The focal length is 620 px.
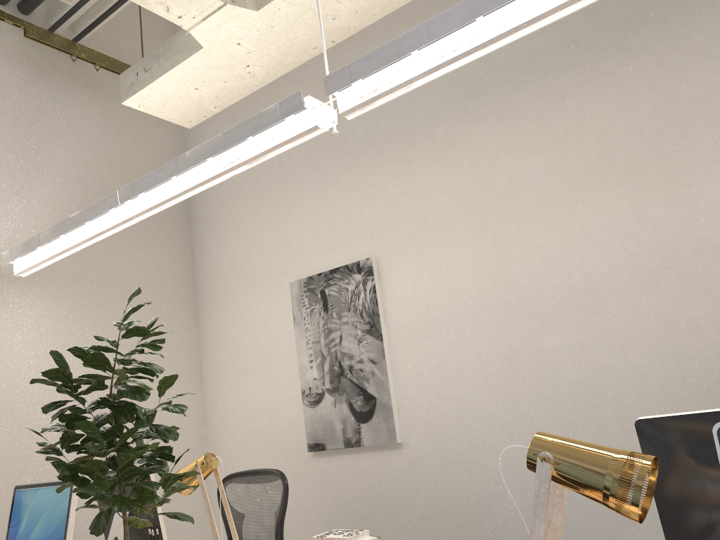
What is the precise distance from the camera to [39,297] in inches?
161

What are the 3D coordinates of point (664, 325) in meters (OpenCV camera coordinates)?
(1.48, 0.22, 3.03)

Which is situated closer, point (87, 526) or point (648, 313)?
point (648, 313)

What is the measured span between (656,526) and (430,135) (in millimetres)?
2492

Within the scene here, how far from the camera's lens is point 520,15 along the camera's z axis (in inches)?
74.4

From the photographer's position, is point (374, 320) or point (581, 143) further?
point (374, 320)

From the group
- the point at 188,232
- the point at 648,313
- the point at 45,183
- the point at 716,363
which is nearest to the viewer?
the point at 716,363

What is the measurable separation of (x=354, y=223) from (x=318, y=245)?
343mm

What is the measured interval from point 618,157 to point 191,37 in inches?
87.7

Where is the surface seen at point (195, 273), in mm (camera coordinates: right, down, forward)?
(-1369, -54, 5177)

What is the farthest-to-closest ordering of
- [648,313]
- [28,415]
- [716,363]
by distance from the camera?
[28,415], [648,313], [716,363]

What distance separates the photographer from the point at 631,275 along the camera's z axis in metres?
3.14

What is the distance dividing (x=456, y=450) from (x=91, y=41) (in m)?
4.13

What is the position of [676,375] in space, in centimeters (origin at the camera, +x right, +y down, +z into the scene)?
(151, 46, 297)

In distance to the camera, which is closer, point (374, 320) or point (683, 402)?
point (683, 402)

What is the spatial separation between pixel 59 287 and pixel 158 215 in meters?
1.08

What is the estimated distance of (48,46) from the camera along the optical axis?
4.35m

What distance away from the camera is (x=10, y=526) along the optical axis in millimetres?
2593

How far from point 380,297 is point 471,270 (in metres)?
0.66

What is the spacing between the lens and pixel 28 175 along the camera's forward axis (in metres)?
4.23

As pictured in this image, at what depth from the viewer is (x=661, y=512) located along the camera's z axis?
1708 millimetres

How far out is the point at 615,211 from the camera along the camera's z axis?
3.22 m

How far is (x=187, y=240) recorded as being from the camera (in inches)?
205
